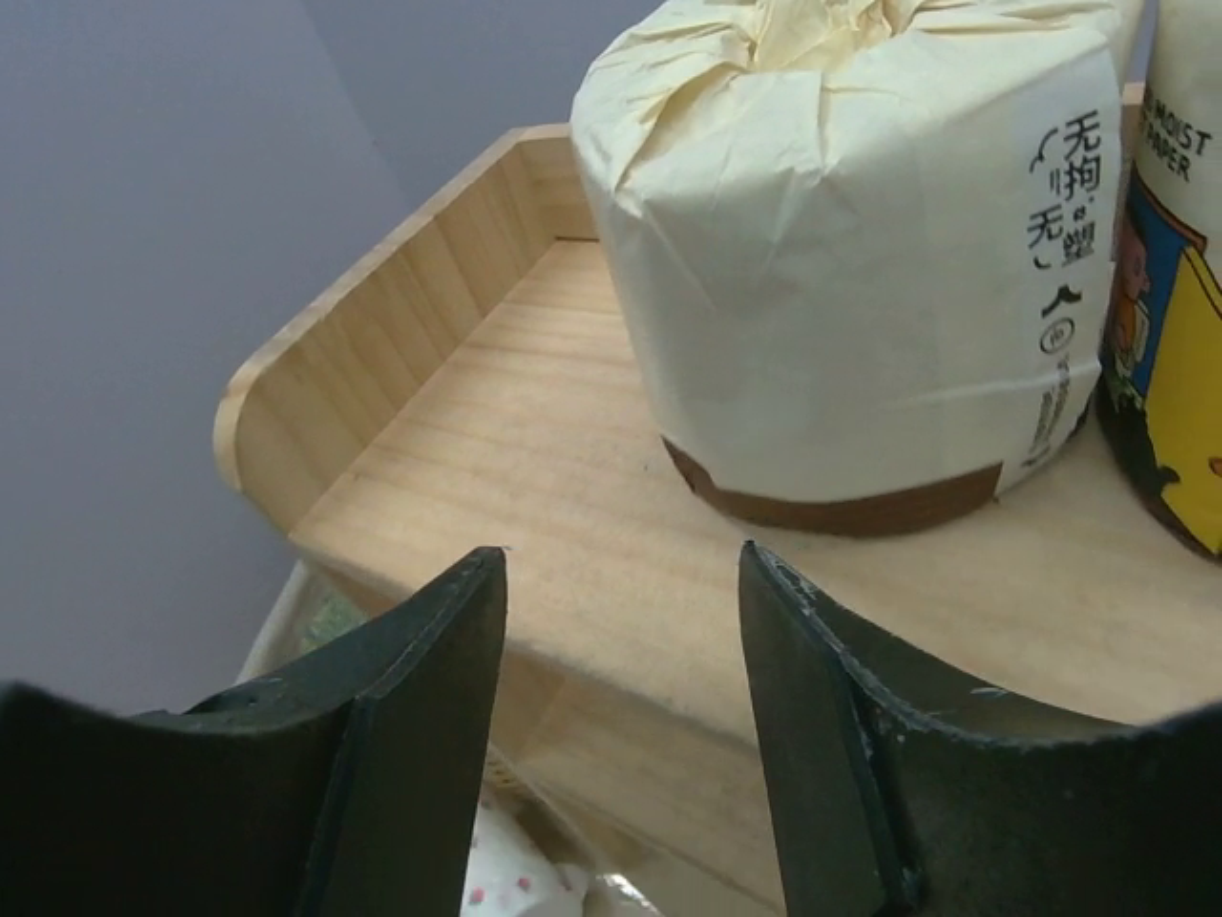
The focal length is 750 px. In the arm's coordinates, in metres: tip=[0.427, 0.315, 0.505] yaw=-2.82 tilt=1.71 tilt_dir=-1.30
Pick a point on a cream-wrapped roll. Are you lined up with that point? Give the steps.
Cream-wrapped roll: pixel (850, 195)
Going straight down, the gripper lands at: (686, 701)
Error right in the picture ≈ 0.055 m
Error up in the picture ≈ 0.024 m
Picture right, in the arm's axes = (cos(yaw), sin(yaw)) = (cos(-2.82), sin(-2.82)) = (-0.949, -0.316)
Picture up, in the arm's axes = (-sin(yaw), cos(yaw)) = (0.316, -0.949)
Move = error right × picture right + error up × picture up = 0.055 × (-0.949, -0.316) + 0.024 × (0.316, -0.949) = (-0.045, -0.040) m
Goal = tip + move = (0.427, 0.315) + (-0.045, -0.040) = (0.382, 0.275) m
Distance to move = √((-0.045)² + (-0.040)²) = 0.060 m
Lined up (within 0.02 m)? 0.060 ≥ 0.02, so no
